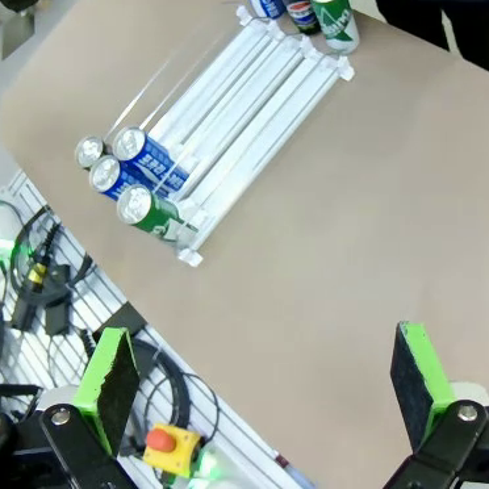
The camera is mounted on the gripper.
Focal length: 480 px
Not the length, the width: how wide is the green can near (139, 207)? Answer in a sentence.
To fit around the green can near (139, 207), the fingers should spread 1.8 inches.

Sanity check: how long is the green can near (139, 207) really? Answer in a sentence.
The estimated length of the green can near (139, 207) is 3.7 inches.

Which is the more faraway one, the green can near (139, 207) or the can rack? Answer in a sentence.
For the green can near (139, 207) versus the can rack, the deeper object is the can rack.

